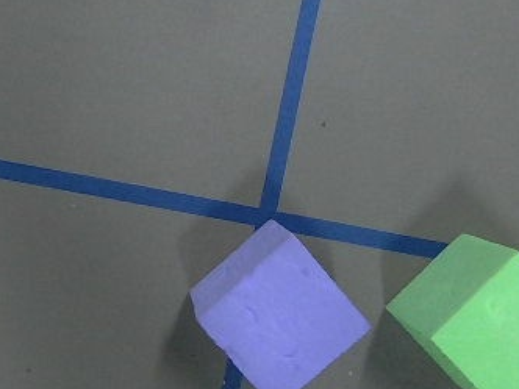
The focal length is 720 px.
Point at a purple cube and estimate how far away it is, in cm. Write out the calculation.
Location: (268, 305)
Opposite edges: (228, 257), (322, 367)
Span in the image = √((322 − 228)² + (367 − 257)²) = 145 px
Actual span ≈ 7.2 cm
Distance from the camera = focal length × actual span ÷ span in the image = 720 × 7.2 ÷ 145 = 35.8 cm
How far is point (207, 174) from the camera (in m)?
0.390
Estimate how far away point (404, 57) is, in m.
0.397
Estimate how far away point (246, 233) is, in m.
0.393
